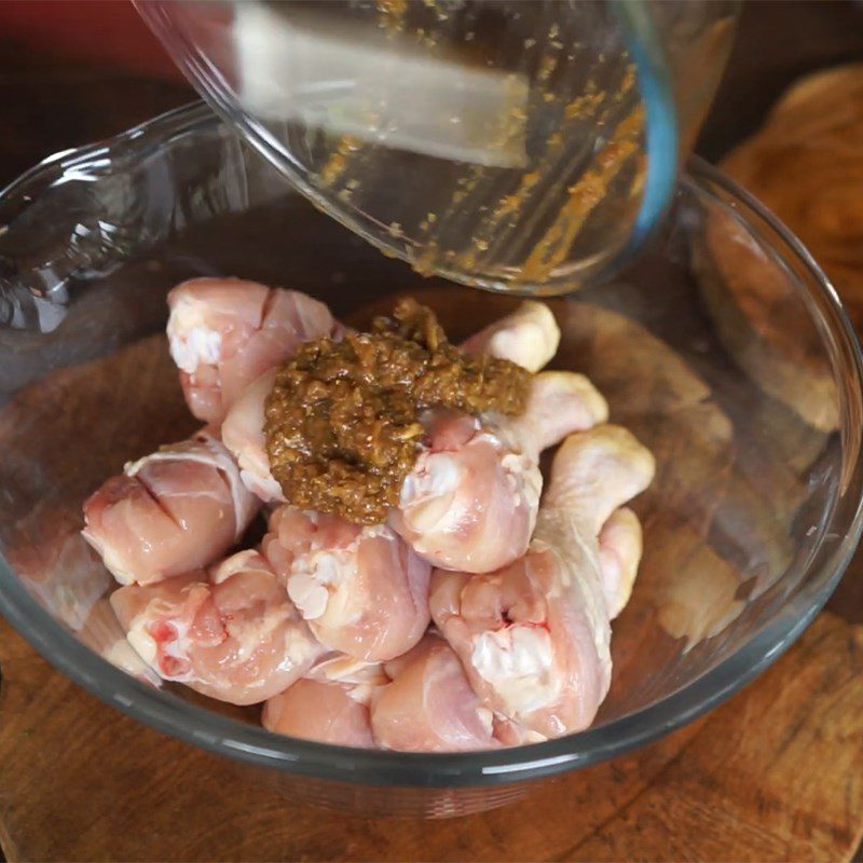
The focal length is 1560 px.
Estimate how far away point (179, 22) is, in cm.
49.1
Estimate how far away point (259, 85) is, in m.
0.504
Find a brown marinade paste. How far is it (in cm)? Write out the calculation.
Location: (374, 409)
Edges: (271, 469), (504, 359)
Size in pixels = √((504 - 271)² + (469 - 359)²) = 258 px
Real size ≈ 9.0 cm
Depth = focal length × real size / size in pixels = 1560 × 9.0 / 258 = 54.4 cm
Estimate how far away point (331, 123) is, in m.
0.510
